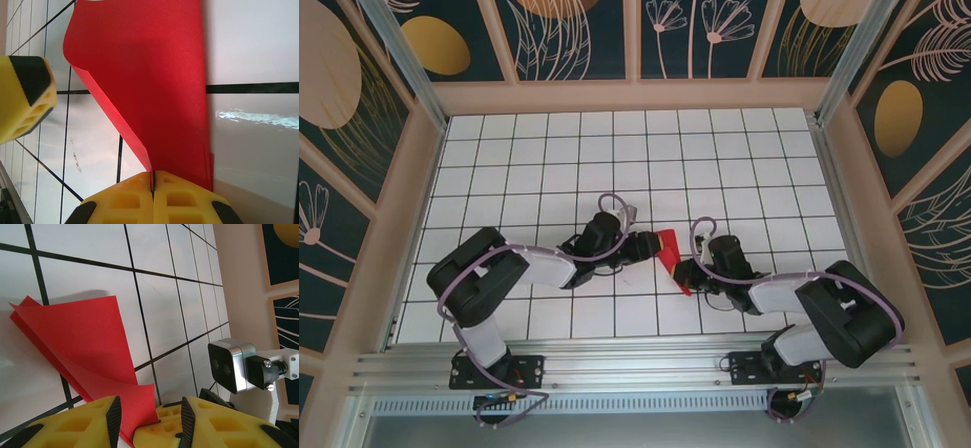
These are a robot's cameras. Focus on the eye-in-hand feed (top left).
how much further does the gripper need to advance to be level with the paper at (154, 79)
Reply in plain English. The remaining forward travel before the fingers are even with the paper at (154, 79) is 29 mm.
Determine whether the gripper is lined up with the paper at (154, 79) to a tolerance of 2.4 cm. no
